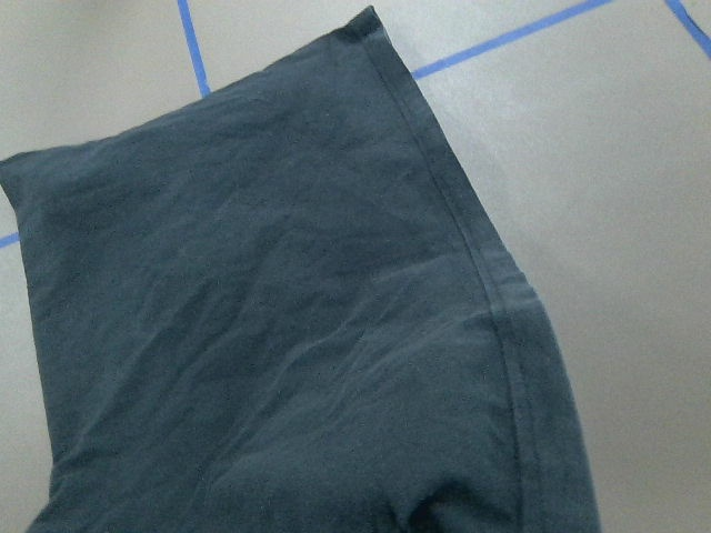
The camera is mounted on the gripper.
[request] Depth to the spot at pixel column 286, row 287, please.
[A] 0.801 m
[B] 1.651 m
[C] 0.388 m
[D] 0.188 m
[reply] [C] 0.388 m
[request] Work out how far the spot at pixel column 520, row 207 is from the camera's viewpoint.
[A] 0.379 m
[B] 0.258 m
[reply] [A] 0.379 m
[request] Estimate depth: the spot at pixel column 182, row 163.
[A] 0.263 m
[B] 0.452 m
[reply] [B] 0.452 m
